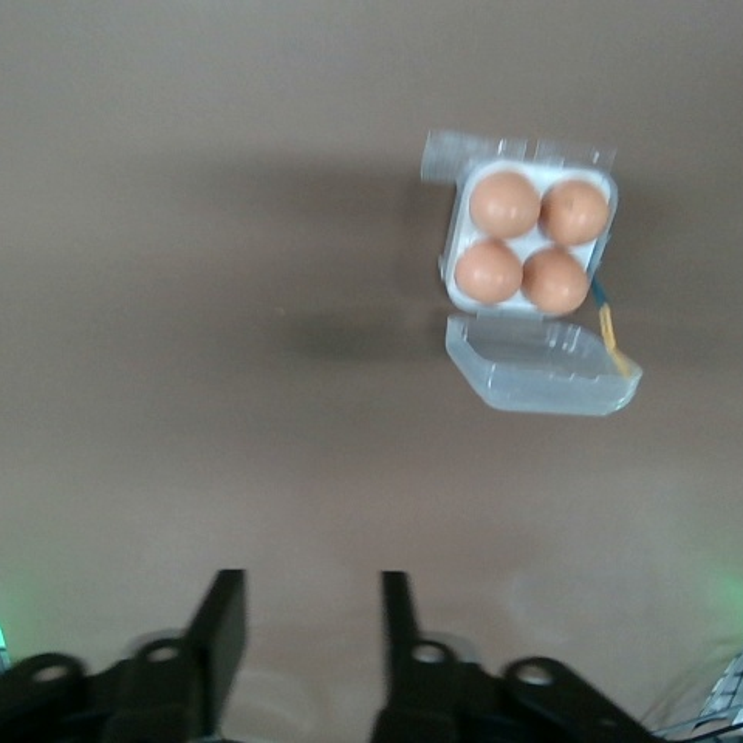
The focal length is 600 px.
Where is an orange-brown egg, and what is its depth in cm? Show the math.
Position in the image: (573, 208)
Edges: (542, 212), (609, 212)
Span in pixels = 609 - 542 = 67 px
True span ≈ 4.0 cm
Depth = focal length * true span / span in pixels = 600 * 4.0 / 67 = 35.8 cm
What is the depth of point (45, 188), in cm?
37.6
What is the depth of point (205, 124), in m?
0.368
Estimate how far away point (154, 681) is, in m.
0.106
